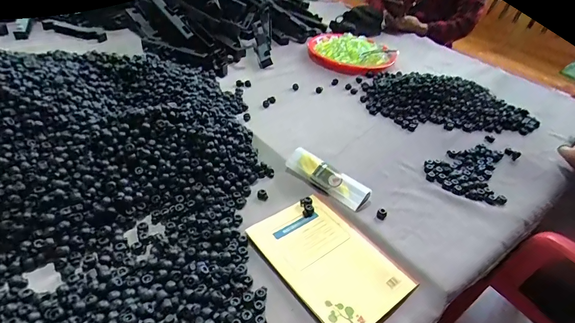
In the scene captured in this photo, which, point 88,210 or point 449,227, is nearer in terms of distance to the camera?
point 88,210

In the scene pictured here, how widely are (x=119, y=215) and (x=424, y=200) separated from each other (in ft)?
1.563

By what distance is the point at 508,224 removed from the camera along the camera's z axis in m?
0.593

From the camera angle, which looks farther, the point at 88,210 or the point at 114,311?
the point at 88,210

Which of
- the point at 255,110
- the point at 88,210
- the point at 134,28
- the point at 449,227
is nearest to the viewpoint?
the point at 88,210

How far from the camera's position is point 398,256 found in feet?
1.676

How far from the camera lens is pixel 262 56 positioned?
0.991m

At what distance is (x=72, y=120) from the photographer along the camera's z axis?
57.8cm

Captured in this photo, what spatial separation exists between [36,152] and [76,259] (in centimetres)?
18.2

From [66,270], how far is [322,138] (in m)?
0.498

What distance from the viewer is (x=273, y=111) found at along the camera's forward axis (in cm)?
81.3

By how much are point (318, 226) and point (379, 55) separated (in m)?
0.718

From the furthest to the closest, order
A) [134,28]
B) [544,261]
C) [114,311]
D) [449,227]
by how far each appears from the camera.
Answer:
[134,28]
[544,261]
[449,227]
[114,311]

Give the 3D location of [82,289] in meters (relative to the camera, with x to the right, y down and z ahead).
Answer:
(-0.242, 0.151, 0.424)

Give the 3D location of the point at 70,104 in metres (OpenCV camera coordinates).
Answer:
(-0.371, -0.097, 0.613)

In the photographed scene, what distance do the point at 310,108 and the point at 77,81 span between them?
48.2 cm

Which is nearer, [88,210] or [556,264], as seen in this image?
[88,210]

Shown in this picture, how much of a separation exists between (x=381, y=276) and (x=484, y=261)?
0.171 metres

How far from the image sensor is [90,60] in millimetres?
797

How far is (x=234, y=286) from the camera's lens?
1.476 ft

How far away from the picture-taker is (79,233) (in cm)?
48.8

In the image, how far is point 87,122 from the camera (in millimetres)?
575

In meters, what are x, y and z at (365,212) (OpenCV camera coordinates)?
(0.124, 0.082, 0.570)
